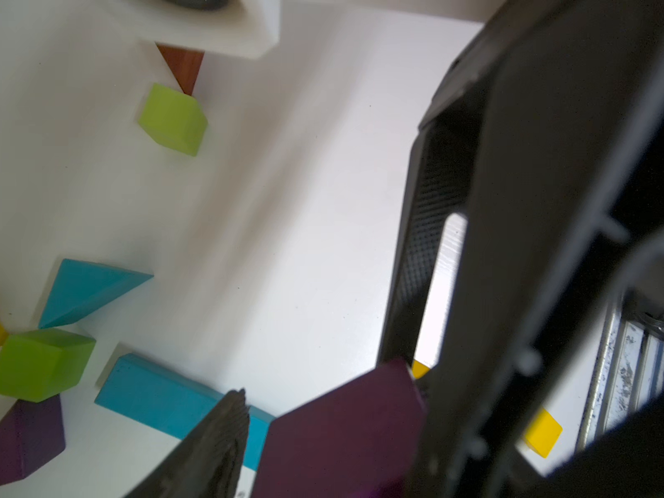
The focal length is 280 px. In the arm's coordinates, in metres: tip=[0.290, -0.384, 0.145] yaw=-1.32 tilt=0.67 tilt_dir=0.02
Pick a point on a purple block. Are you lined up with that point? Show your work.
Purple block: at (25, 441)
Going straight down, the gripper lands at: (318, 346)
Offset right in the picture ≈ -0.169 m
Offset up in the picture ≈ -0.040 m
Picture right, in the arm's axes = (cos(yaw), sin(yaw)) = (cos(-1.32), sin(-1.32)) = (0.248, -0.969)
Picture up, in the arm's axes = (-sin(yaw), cos(yaw)) = (0.969, 0.248)
Move = offset right × picture right + offset up × picture up = -0.169 × (0.248, -0.969) + (-0.040) × (0.969, 0.248) = (-0.081, 0.154) m
Target = tip + move = (0.290, -0.384) + (-0.081, 0.154) = (0.209, -0.230) m
Distance to move = √((-0.081)² + 0.154²) = 0.174 m
Lined up (within 0.02 m)? 0.174 ≥ 0.02, so no
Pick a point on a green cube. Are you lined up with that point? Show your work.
Green cube: at (38, 367)
Going straight down, the gripper lands at: (318, 346)
Offset right in the picture ≈ -0.166 m
Offset up in the picture ≈ -0.002 m
Picture right, in the arm's axes = (cos(yaw), sin(yaw)) = (cos(-1.32), sin(-1.32)) = (0.248, -0.969)
Picture up, in the arm's axes = (-sin(yaw), cos(yaw)) = (0.969, 0.248)
Move = offset right × picture right + offset up × picture up = -0.166 × (0.248, -0.969) + (-0.002) × (0.969, 0.248) = (-0.043, 0.160) m
Target = tip + move = (0.290, -0.384) + (-0.043, 0.160) = (0.247, -0.224) m
Distance to move = √((-0.043)² + 0.160²) = 0.166 m
Lined up (within 0.02 m)? 0.166 ≥ 0.02, so no
